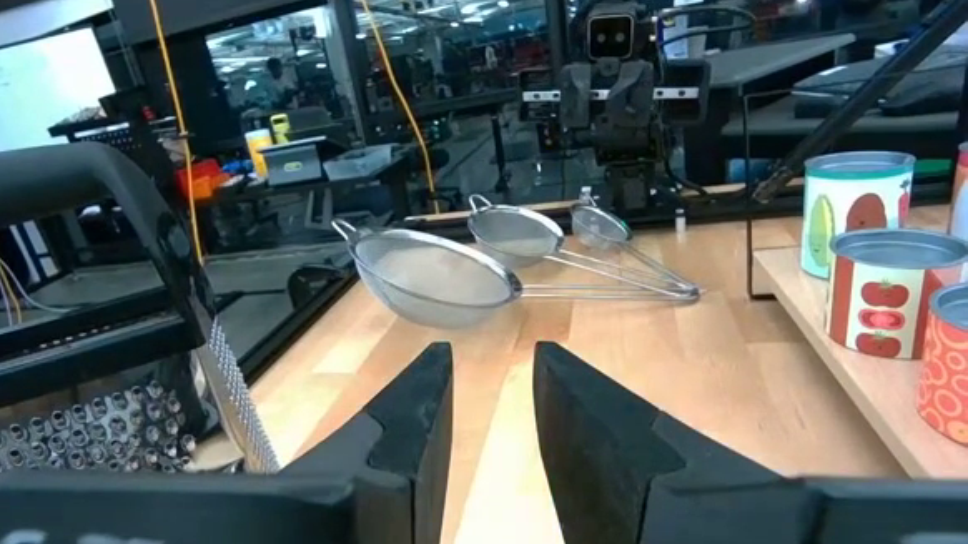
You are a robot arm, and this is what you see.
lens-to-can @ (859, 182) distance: 37 cm
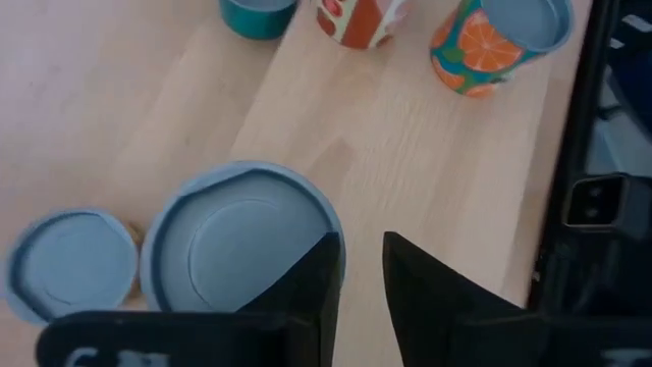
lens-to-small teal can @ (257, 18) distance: 24 cm
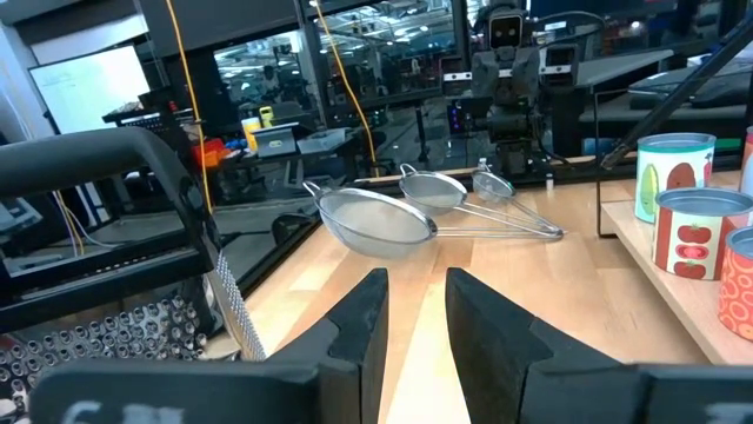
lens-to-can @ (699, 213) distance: 29 cm
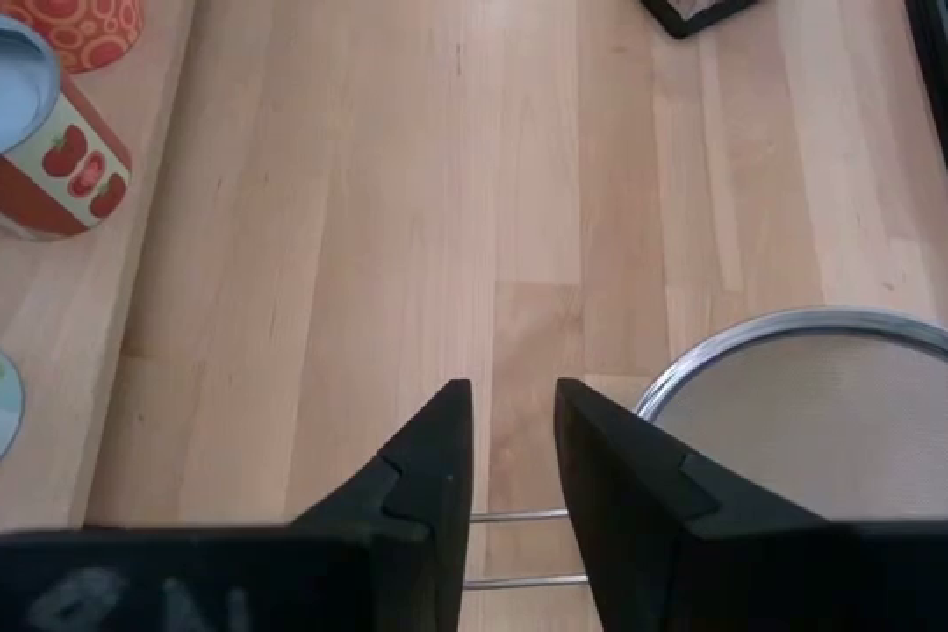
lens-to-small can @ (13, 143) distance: 19 cm
